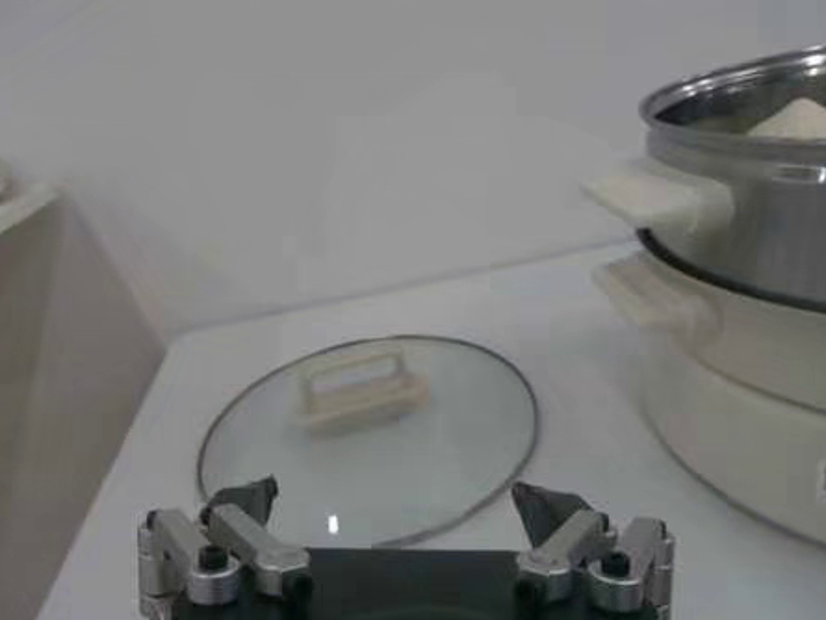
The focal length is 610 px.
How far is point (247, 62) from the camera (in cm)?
61.6
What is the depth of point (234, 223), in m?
0.695
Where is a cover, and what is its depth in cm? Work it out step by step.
Pixel: (370, 435)
Opposite edges: (203, 440), (535, 440)
Size in the image = 535 - 203 = 332 px
Actual size ~ 27.9 cm
Distance = focal length * actual size / size in the image = 610 * 27.9 / 332 = 51.3 cm
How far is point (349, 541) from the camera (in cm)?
39.8
